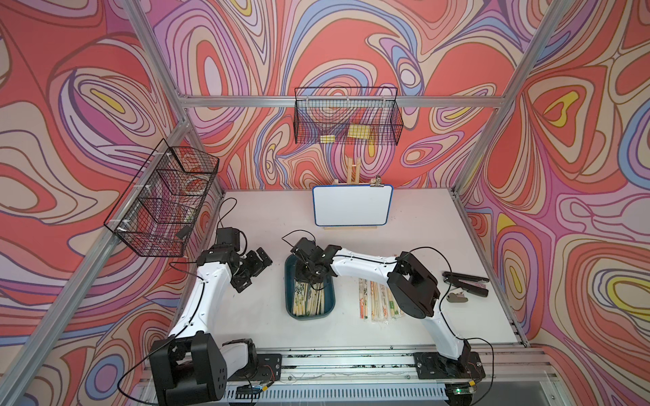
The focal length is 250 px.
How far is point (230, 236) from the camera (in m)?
0.664
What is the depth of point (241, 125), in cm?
100.7
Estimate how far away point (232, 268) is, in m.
0.597
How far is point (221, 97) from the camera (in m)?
0.914
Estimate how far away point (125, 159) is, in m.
0.691
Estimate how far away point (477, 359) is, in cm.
75.6
